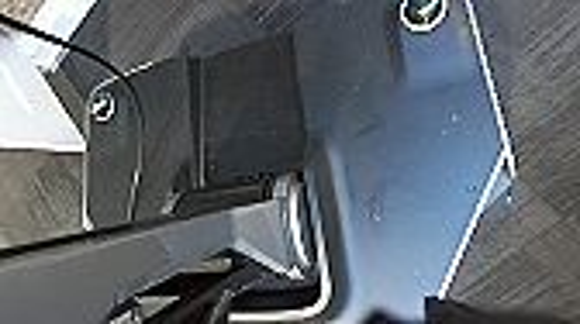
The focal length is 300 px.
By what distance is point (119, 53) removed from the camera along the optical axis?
0.85 metres

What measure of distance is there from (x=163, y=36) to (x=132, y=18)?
12.1cm

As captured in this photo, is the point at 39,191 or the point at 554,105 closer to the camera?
the point at 554,105

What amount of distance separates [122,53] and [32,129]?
303mm

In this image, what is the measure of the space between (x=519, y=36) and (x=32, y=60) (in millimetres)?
1195

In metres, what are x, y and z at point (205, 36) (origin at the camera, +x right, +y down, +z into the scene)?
(-0.194, -0.327, 0.762)

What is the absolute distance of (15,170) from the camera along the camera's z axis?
0.98m

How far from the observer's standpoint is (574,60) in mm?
520

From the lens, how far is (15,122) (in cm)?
67.3

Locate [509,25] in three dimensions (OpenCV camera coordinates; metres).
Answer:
(0.421, -0.258, 0.554)

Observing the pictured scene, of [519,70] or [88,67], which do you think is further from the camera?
[88,67]

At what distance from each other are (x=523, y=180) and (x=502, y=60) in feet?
0.75

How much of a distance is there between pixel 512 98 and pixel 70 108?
1.12 meters

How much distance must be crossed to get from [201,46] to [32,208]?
76.0 cm

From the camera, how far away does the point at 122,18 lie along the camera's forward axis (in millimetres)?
841

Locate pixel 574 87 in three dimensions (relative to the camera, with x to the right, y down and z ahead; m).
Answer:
(0.511, -0.134, 0.521)

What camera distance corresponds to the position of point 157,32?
0.81 meters

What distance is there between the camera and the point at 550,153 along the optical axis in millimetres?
535

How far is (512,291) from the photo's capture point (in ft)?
1.83

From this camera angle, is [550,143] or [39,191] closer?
[550,143]

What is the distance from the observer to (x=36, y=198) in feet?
3.11
